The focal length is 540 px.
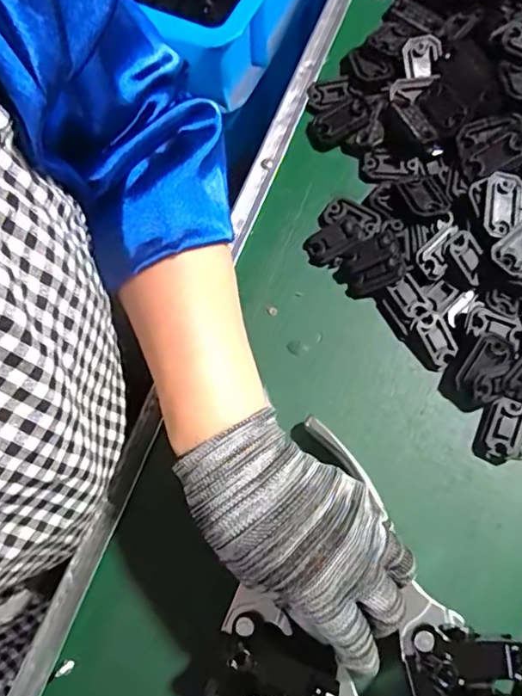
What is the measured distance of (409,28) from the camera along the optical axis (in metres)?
0.423

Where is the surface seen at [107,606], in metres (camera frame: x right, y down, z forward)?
(-0.088, 0.149, 0.299)

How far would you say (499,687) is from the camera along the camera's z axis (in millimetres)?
262

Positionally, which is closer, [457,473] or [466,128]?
[457,473]

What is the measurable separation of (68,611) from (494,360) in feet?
0.967

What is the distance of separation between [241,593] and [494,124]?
13.33 inches

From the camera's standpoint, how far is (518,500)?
0.322m

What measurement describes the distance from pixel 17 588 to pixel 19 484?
0.558 feet

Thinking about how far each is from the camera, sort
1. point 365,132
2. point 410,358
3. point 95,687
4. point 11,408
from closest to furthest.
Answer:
point 11,408 → point 95,687 → point 410,358 → point 365,132

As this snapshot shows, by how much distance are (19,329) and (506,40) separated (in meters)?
0.369

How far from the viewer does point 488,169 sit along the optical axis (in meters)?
0.362

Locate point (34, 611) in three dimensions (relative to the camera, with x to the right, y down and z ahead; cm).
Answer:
(-15.6, 18.3, 36.0)

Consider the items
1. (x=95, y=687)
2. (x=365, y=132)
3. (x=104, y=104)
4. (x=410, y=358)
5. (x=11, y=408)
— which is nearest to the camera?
(x=11, y=408)

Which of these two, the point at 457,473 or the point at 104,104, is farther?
the point at 457,473

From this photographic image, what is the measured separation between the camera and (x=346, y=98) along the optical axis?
403mm

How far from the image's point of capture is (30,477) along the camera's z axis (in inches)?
8.54

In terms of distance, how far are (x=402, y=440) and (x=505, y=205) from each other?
16.7 centimetres

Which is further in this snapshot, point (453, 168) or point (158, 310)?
point (453, 168)

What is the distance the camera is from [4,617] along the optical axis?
34.1 cm

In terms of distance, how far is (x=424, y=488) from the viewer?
326 mm

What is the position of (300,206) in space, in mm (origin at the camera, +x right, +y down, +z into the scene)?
(28, -97, 387)

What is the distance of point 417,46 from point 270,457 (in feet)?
1.054

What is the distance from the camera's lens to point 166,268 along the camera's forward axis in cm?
28.9
